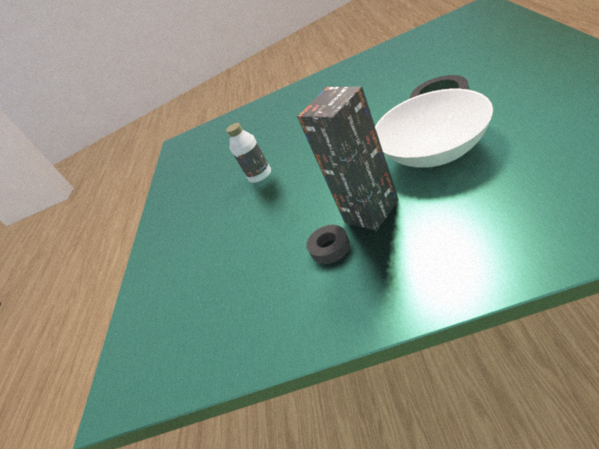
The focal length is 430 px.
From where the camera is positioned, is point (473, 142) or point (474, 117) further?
point (474, 117)

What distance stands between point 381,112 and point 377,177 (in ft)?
1.08

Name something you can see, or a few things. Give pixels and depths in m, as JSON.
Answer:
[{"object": "box", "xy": [350, 155], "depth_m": 0.573}, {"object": "bottle", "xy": [248, 153], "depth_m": 0.856}, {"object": "bowl", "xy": [434, 127], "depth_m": 0.778}]

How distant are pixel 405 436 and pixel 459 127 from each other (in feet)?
2.63

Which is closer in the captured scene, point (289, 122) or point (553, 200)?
point (553, 200)

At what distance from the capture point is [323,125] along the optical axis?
0.55 meters

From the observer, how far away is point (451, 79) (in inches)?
33.32

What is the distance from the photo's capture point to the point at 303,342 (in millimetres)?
563

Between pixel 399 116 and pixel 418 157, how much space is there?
0.16 meters

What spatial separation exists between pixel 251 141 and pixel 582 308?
39.29 inches

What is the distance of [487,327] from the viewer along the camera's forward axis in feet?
1.67

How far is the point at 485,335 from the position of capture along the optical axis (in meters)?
1.22

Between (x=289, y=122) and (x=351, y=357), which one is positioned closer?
(x=351, y=357)

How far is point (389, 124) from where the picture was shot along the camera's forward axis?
78.0 centimetres

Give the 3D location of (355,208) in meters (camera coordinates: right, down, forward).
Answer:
(0.084, -0.025, 0.649)

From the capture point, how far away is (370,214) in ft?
2.09

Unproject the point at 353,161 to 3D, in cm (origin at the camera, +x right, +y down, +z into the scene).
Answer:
(7.3, -8.6, 58.1)

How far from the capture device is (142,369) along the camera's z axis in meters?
0.64
